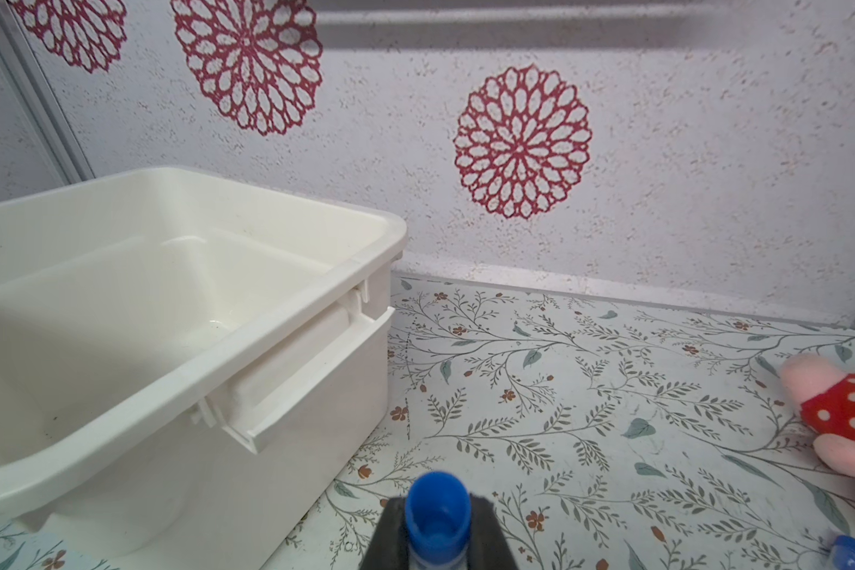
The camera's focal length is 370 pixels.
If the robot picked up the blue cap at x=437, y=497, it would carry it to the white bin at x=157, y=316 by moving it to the left in the frame.
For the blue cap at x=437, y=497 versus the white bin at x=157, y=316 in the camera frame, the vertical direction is down.
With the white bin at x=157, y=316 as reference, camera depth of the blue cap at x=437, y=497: closer.
